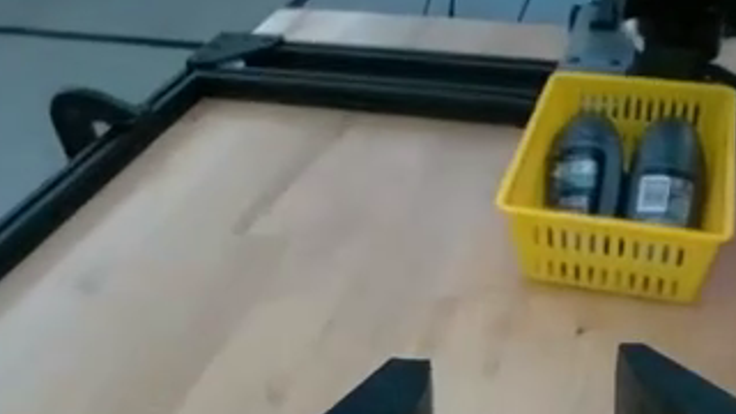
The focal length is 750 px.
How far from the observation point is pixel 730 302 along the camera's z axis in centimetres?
37.0

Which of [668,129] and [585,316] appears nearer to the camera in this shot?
[585,316]

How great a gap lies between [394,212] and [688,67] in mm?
213

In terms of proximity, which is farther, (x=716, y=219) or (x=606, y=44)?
(x=606, y=44)

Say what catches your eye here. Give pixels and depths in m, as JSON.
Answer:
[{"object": "yellow bin", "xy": [615, 256], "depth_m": 0.361}]

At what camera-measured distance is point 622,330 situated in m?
0.364

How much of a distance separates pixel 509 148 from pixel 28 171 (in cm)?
208.3

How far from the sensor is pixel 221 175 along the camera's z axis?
0.532 meters

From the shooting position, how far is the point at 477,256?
0.427 meters

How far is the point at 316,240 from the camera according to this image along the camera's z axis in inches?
18.07

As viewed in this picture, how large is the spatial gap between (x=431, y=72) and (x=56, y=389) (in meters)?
0.353

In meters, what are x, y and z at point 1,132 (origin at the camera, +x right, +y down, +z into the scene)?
(-1.158, -0.235, 2.520)

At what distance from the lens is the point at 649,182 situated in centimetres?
39.5

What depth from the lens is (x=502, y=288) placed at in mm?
402

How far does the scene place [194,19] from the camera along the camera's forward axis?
3.126 meters

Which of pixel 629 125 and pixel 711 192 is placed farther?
pixel 629 125

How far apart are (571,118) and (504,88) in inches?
4.20

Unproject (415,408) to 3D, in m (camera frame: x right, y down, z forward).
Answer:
(0.005, 0.023, 0.083)
